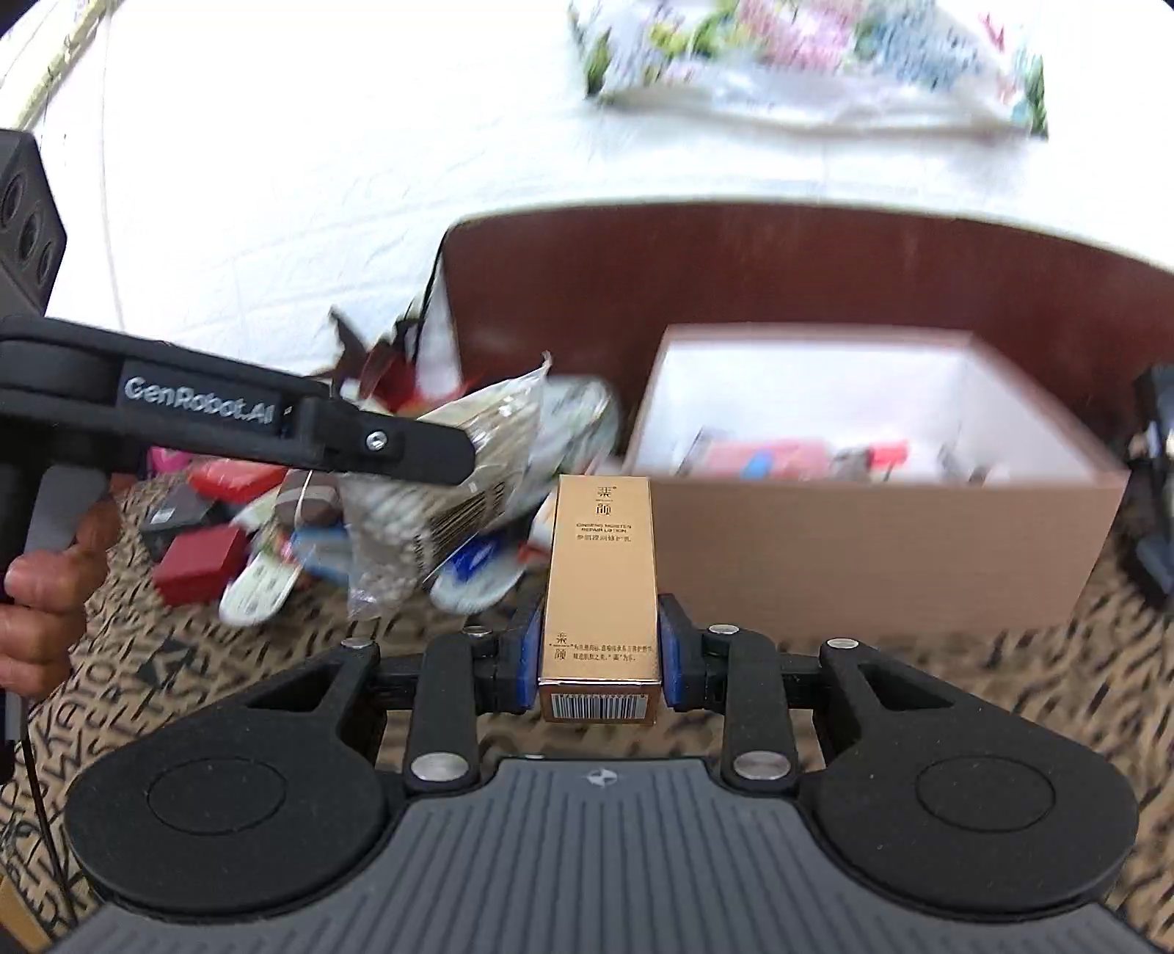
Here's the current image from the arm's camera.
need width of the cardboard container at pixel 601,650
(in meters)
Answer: Roughly 0.026 m.
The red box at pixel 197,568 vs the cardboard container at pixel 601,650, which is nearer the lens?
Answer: The cardboard container is closer to the camera.
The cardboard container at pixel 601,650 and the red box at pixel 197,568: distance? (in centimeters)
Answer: About 41.6 cm apart.
